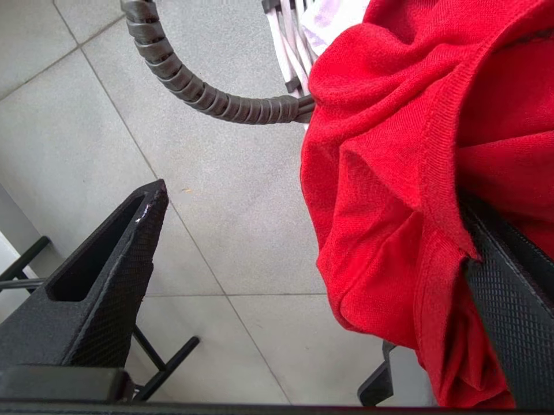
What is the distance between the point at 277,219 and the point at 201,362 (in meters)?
0.695

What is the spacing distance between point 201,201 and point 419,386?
516 mm

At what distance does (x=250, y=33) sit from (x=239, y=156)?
207 mm

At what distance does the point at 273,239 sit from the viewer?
29.53 inches

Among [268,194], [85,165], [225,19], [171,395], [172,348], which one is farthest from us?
[171,395]

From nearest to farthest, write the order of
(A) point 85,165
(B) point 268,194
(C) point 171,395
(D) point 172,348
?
(B) point 268,194 < (A) point 85,165 < (D) point 172,348 < (C) point 171,395

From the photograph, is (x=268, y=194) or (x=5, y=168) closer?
(x=268, y=194)

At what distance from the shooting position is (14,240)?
1088 mm

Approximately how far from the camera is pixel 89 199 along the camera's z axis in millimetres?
930

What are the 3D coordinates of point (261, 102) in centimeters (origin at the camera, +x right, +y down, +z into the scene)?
(-0.8, -5.1, 18.3)

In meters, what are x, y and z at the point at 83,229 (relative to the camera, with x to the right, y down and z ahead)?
(-0.527, 0.060, 1.017)

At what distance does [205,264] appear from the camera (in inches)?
34.92

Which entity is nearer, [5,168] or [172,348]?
[5,168]

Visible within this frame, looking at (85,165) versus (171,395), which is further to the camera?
(171,395)

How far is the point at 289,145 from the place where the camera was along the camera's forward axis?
615 mm

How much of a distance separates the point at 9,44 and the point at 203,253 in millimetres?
575

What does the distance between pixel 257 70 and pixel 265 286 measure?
469 mm

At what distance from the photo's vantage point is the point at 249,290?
0.873 metres

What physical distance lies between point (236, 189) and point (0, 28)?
56.0 centimetres

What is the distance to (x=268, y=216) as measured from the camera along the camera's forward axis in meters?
0.720

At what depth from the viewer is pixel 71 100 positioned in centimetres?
76.1

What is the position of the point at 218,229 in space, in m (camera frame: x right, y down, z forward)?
(-0.125, 0.047, 0.798)

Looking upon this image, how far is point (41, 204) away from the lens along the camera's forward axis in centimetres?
103.3
